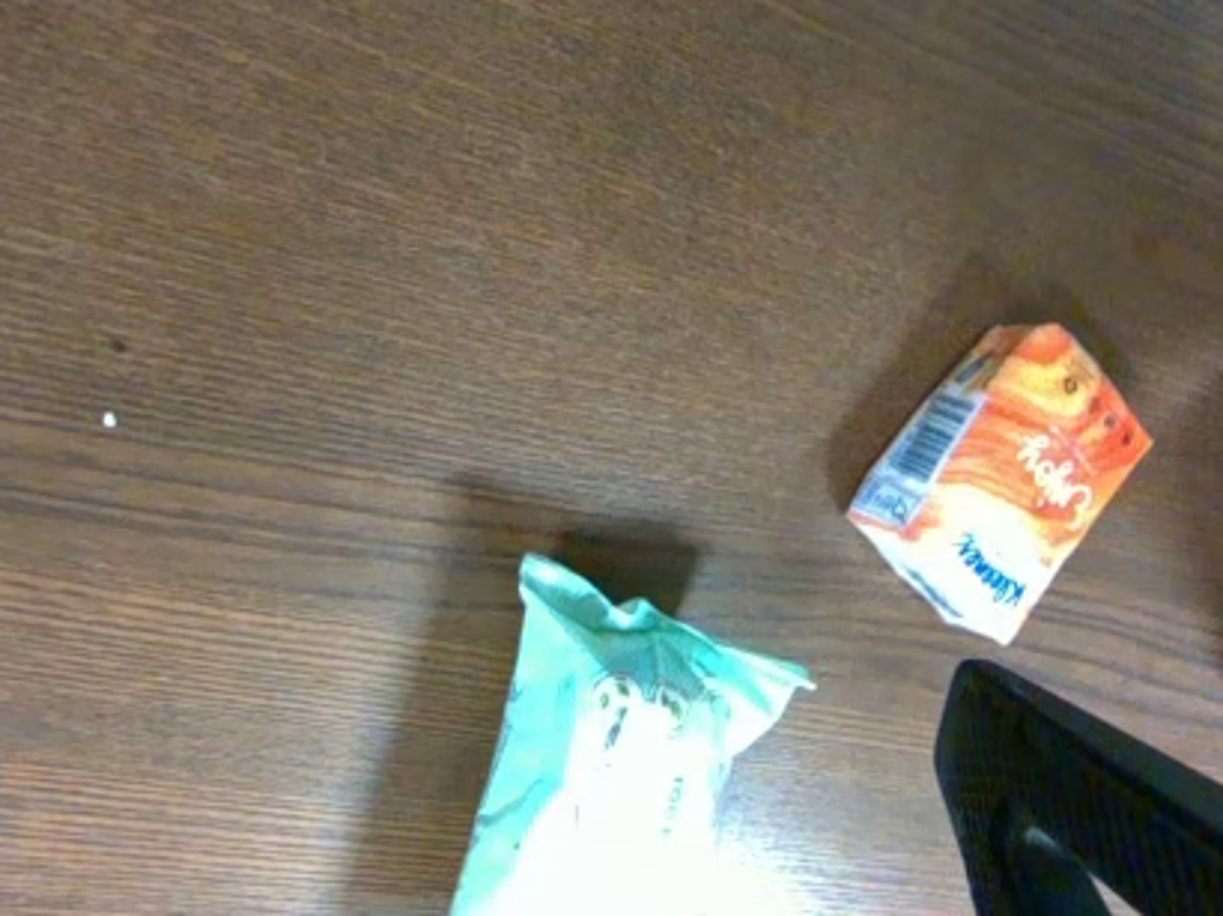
1. Is the packet at (1009, 463) more than 130mm wide, edge to edge? Answer yes or no.
no
2. how long the packet at (1009, 463) is in mm? Leave out the unit.
80
